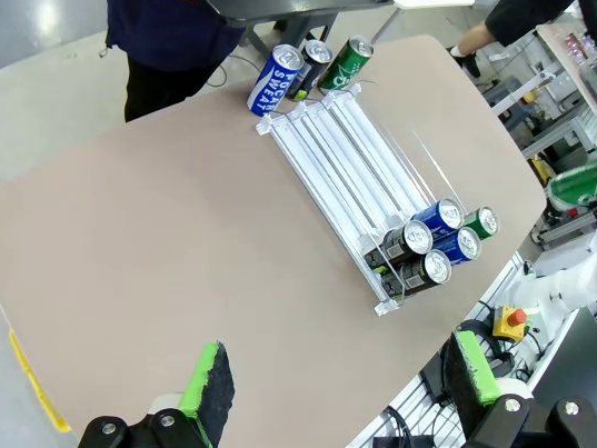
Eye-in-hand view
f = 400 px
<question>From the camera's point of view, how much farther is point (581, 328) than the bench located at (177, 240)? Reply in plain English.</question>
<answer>Around 44.2 centimeters, I think.</answer>
